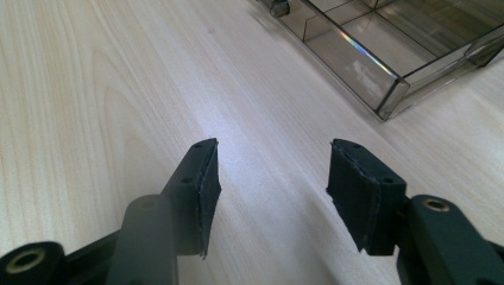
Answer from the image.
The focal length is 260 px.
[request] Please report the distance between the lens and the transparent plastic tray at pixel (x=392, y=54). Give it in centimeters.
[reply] 17.2
